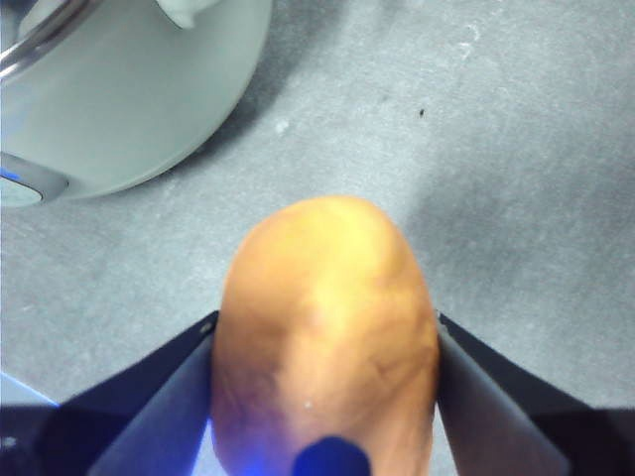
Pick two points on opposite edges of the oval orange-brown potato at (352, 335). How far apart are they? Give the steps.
Physical size ≈ 5.4 cm
Edge pixels: (214, 334), (436, 336)
Apparent size = √((436 − 214)² + (336 − 334)²) = 222 px
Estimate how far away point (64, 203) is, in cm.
29.9
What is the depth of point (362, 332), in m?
0.091
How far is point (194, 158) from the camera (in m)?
0.290
